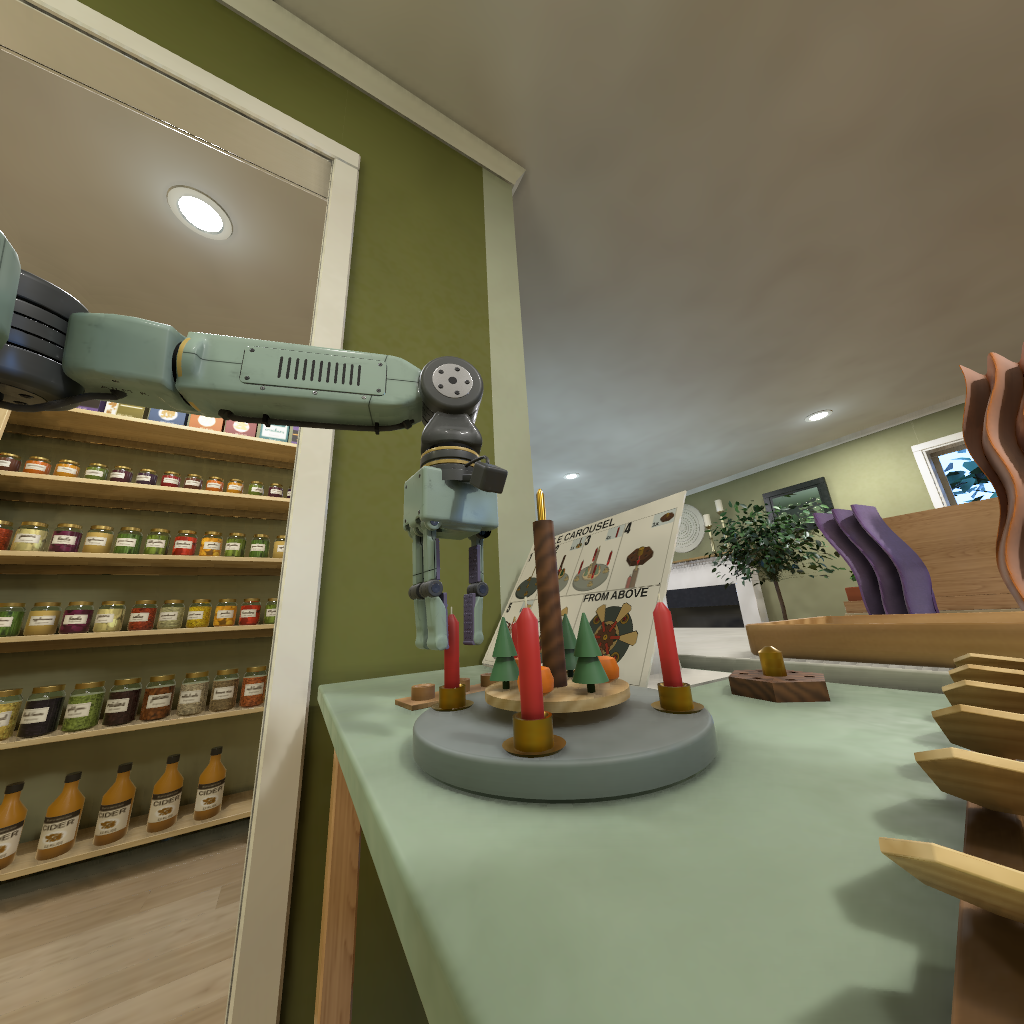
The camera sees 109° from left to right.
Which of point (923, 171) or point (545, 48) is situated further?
point (923, 171)

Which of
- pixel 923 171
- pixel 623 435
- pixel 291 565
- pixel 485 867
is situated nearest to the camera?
pixel 485 867

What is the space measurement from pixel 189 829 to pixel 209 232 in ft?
7.947

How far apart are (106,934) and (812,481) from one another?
553.4 cm

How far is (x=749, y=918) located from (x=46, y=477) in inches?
96.37

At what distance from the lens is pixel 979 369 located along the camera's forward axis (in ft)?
8.916

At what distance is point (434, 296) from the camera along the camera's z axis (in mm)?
1020

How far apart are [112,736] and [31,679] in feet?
1.273

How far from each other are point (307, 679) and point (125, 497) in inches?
74.79

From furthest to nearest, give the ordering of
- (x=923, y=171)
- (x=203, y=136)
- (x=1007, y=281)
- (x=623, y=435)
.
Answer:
(x=623, y=435), (x=1007, y=281), (x=923, y=171), (x=203, y=136)

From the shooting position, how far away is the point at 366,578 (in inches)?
28.89

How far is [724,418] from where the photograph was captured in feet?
10.598

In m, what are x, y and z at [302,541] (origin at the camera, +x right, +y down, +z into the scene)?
(-0.395, 0.056, 0.681)

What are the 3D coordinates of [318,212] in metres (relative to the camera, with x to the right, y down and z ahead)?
(-0.779, -1.205, 1.454)

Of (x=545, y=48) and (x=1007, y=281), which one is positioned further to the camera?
(x=1007, y=281)

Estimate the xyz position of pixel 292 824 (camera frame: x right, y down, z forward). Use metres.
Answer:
(-0.346, 0.493, 0.570)

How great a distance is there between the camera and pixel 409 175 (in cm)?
109.7

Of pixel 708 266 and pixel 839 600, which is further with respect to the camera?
pixel 839 600

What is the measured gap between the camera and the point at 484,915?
0.120 metres

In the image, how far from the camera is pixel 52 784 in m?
1.456

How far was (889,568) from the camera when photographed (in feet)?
2.679

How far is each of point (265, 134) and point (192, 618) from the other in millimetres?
1794

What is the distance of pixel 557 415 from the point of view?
3.034 m
